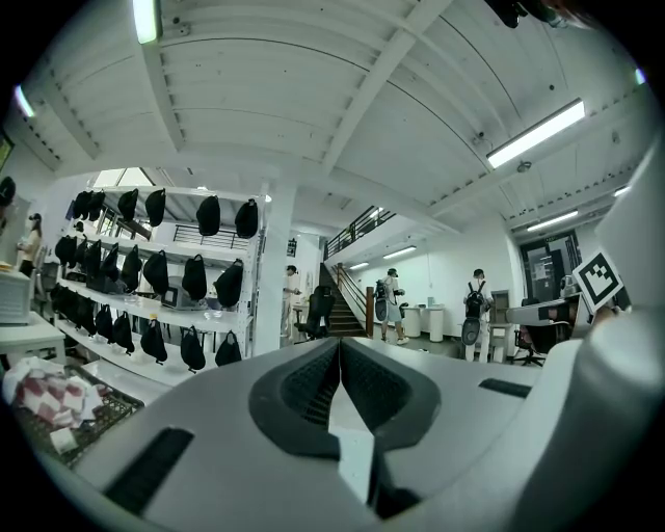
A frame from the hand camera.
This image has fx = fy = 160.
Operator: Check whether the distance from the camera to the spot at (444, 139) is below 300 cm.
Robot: yes
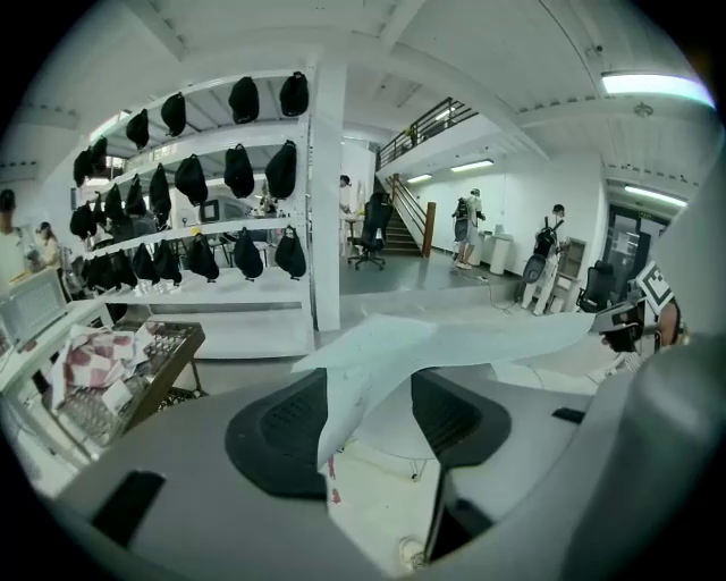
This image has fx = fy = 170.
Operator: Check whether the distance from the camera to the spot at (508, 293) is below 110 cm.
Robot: no
